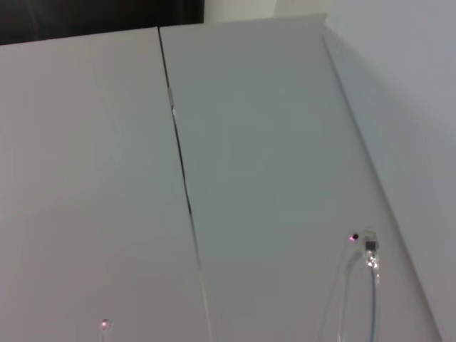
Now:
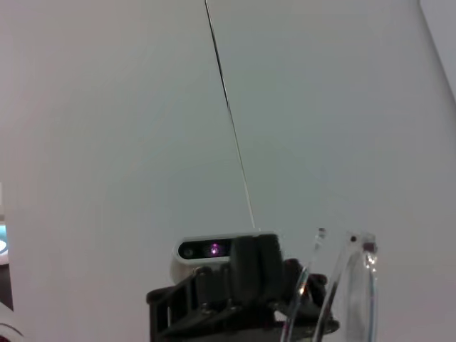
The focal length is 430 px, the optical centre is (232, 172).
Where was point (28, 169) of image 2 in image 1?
out of view
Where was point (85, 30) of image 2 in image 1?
[65, 149]
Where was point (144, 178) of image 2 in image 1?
[107, 294]
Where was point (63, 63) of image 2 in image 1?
[39, 178]
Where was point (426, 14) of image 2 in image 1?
[372, 151]
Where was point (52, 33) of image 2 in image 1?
[32, 150]
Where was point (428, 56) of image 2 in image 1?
[375, 187]
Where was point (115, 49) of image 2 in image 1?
[91, 167]
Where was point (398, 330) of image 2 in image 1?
out of view
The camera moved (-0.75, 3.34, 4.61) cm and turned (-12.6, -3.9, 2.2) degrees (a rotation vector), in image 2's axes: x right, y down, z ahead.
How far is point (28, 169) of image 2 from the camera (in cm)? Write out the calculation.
In image 1: out of view, so can't triangulate
Depth ~ 66.9 cm
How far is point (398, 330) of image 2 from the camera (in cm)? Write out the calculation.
In image 1: out of view, so can't triangulate
Depth ~ 64.3 cm
